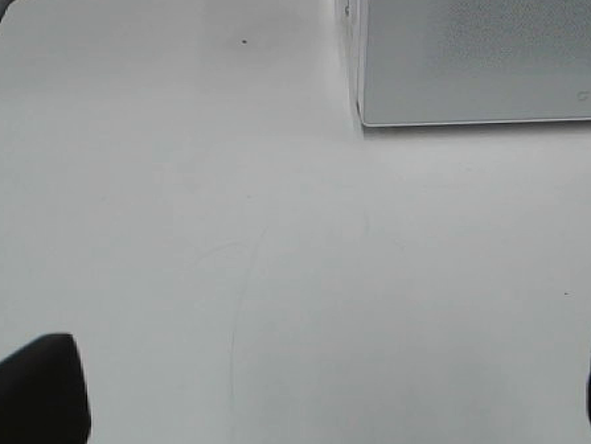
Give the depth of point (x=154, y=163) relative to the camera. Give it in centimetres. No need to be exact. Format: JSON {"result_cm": 55}
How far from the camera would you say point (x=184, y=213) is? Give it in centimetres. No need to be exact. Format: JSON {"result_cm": 51}
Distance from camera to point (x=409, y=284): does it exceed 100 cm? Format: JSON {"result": false}
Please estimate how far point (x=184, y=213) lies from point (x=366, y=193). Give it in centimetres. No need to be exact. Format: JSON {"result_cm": 14}
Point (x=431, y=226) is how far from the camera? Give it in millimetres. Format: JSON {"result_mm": 487}
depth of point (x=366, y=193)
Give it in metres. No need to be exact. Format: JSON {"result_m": 0.51}
